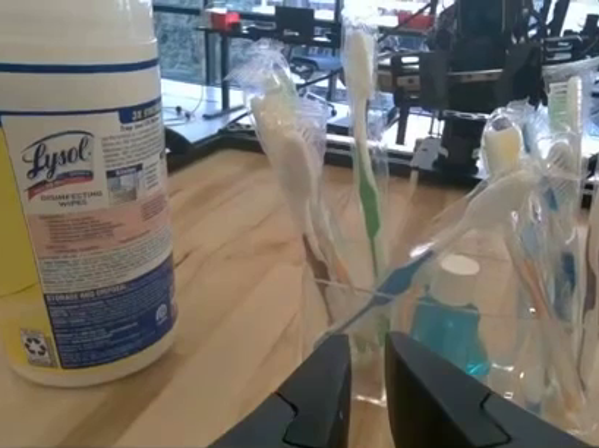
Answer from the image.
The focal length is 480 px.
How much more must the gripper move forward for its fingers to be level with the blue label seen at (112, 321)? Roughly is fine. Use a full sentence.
The blue label seen at (112, 321) lies ahead of the gripper tips, along the gripper axis, by 15 cm.
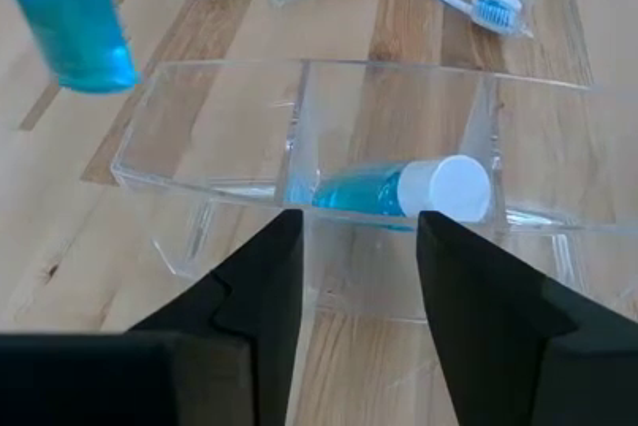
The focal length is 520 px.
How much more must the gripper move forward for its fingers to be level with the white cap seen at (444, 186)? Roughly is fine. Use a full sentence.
The white cap seen at (444, 186) lies ahead of the gripper tips, along the gripper axis, by 4 cm.
